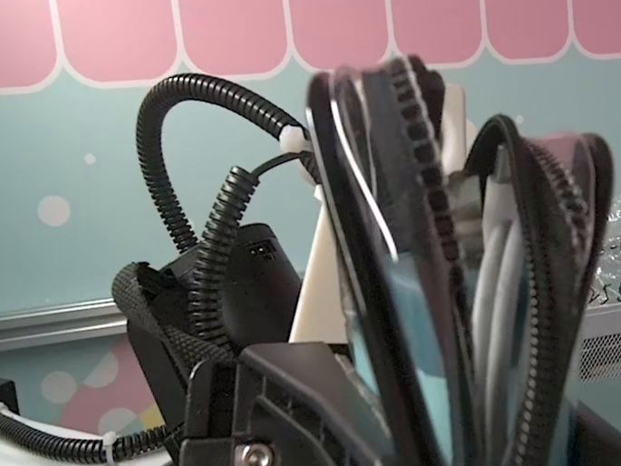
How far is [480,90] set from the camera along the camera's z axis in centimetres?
65.9

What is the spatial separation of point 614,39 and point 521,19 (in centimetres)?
11.8

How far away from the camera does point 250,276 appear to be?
0.781 ft

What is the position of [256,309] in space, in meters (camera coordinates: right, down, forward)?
(-0.017, 0.026, 0.234)

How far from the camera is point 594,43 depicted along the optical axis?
65.5 centimetres

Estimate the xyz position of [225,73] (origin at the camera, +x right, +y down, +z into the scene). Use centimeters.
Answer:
(-7.5, -14.7, 65.1)

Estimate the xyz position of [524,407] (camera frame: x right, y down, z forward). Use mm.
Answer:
(30, 23, 80)

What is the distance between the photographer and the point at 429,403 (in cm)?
7.9

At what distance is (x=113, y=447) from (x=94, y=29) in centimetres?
43.3

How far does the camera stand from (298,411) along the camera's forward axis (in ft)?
0.428

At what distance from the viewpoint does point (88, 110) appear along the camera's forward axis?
0.651 meters

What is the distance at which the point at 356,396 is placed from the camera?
11.3 cm

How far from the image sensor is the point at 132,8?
0.643m

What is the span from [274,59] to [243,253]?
44.4 centimetres

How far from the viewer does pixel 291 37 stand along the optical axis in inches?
25.53

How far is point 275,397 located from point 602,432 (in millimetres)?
70
